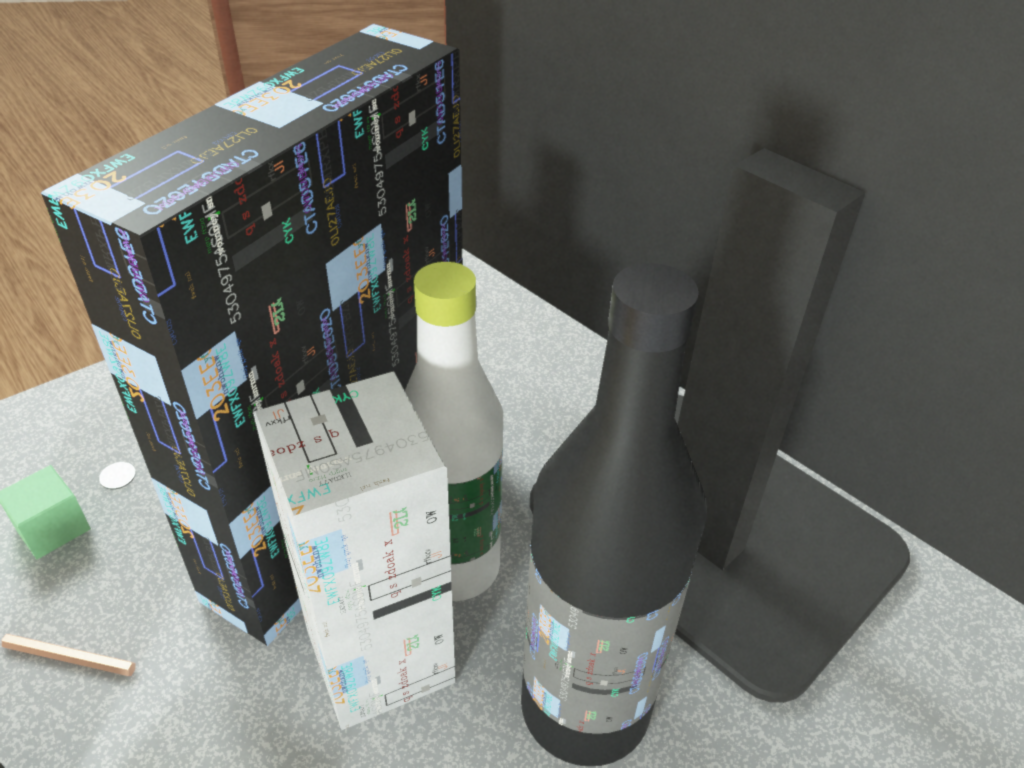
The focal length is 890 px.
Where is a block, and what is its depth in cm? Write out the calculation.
Location: (44, 511)
Endpoints: (25, 478), (62, 544)
Apparent size = sqrt((62 - 25)**2 + (544 - 478)**2) = 76 px
Physical size ~ 5.0 cm
Depth = focal length * physical size / apparent size = 890 * 5.0 / 76 = 58.6 cm
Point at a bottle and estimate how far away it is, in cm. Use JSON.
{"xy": [460, 421], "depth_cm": 46.4}
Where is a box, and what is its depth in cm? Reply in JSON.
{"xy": [365, 541], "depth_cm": 40.1}
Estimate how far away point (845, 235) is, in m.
0.41
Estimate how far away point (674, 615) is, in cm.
41.0
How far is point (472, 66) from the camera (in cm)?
56.1
